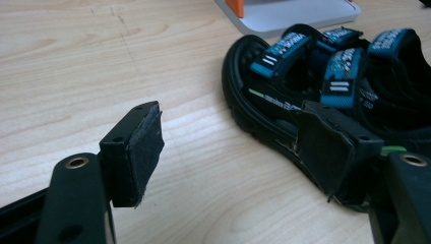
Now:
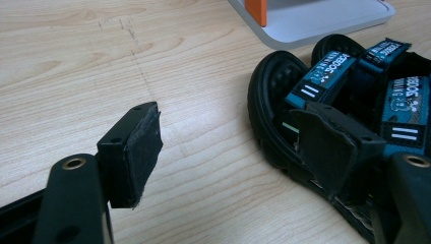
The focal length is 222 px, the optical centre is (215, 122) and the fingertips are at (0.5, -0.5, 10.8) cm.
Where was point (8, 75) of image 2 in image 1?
[7, 49]
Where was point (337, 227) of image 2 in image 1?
[297, 181]
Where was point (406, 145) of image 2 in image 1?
[340, 95]
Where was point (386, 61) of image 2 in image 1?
[337, 41]
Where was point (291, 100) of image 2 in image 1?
[255, 68]
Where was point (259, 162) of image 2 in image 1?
[231, 127]
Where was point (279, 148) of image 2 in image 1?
[247, 112]
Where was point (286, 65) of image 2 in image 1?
[255, 47]
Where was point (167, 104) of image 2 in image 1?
[151, 78]
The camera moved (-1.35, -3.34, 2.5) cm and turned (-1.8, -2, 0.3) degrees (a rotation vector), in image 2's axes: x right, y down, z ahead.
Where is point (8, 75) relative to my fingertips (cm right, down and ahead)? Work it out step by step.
Same point in image 1: (7, 49)
Lens distortion: small
Without the rotation = (7, 49) rotated by (1.8, 2, -0.3) degrees = (19, 45)
Shift in y = 45 - 75 = -30 px
Pixels from centre = 45 - 122 = -77 px
Depth = (focal length * move down - pixels from centre * move ahead) / shift = (222 * (-3.34) - (-77) * 2.5) / (-30) = (-741.48 - (-192.5)) / (-30) = -548.98 / (-30) = 18.3 cm
Right of the camera ~ -17.3 cm
Down from the camera ~ -3.9 cm
From the fingertips = (right, down, depth) - fingertips = (-17.3, -3.9, 18.3) - (0.5, -0.5, 10.8) = (-17.8, -3.4, 7.5) cm
Between the fingers? no
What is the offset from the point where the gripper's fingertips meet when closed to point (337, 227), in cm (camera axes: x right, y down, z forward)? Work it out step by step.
Same point in image 1: (297, 181)
Lens distortion: small
Without the rotation = (297, 181) rotated by (1.8, 2, -0.3) degrees = (306, 174)
Shift in y = 174 - 227 = -53 px
Pixels from centre = 174 - 122 = 52 px
Depth = (focal length * move down - pixels from centre * move ahead) / shift = (222 * (-3.34) - 52 * 2.5) / (-53) = (-741.48 - 130) / (-53) = -871.48 / (-53) = 16.4 cm
Right of the camera ~ 9.2 cm
Down from the camera ~ 7.9 cm
From the fingertips = (right, down, depth) - fingertips = (9.2, 7.9, 16.4) - (0.5, -0.5, 10.8) = (8.7, 8.4, 5.6) cm
Between the fingers? no
